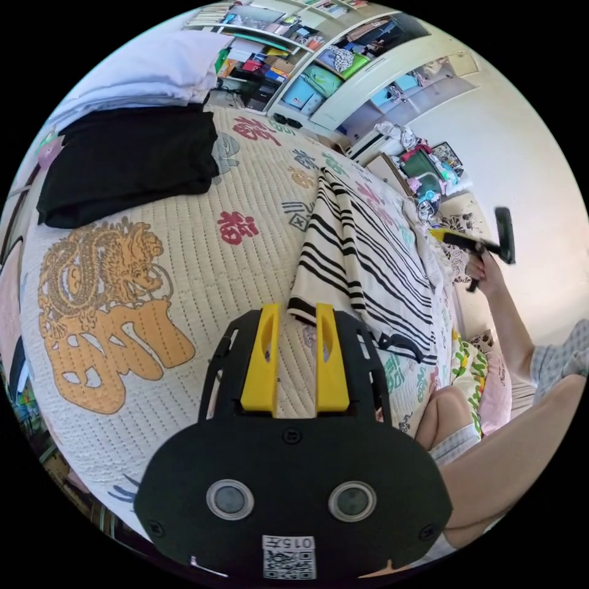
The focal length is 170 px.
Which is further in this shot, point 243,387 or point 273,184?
point 273,184

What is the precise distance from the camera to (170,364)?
126mm

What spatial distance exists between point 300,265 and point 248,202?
12.2 centimetres

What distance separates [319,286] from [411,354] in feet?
1.110

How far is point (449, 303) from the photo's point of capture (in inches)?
40.98

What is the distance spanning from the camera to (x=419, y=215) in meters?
1.052

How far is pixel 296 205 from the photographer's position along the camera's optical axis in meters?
0.263

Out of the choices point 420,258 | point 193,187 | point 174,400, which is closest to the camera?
point 174,400

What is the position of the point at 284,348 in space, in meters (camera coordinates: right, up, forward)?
(-0.014, -0.056, 0.197)

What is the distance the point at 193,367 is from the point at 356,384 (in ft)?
0.474

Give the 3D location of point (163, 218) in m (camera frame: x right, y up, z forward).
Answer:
(-0.155, 0.096, 0.151)

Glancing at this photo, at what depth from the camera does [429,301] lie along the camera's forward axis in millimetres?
532

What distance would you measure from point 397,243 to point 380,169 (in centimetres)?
132.6

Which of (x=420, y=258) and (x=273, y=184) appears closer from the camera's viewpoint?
(x=273, y=184)

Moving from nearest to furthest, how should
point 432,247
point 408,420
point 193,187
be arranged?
point 193,187
point 408,420
point 432,247

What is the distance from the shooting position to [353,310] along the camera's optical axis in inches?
10.33

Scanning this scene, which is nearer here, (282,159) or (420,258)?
(282,159)

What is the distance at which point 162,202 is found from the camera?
0.496 ft

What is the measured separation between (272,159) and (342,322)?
34.7cm

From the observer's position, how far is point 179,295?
0.149m

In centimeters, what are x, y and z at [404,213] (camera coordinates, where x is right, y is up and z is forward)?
(61.5, 50.0, 79.8)

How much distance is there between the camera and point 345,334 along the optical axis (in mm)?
93

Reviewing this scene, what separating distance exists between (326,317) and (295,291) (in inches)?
4.16
